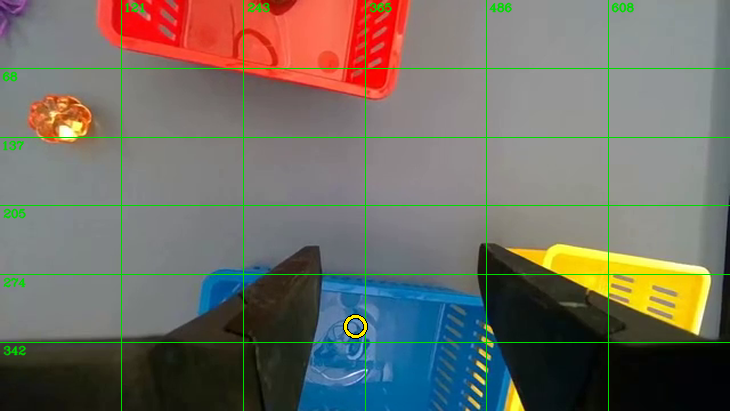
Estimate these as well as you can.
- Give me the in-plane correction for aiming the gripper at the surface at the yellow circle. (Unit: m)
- Left: 0.015m / down: 0.092m
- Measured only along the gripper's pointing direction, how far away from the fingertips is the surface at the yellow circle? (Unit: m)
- Roughly 0.087m
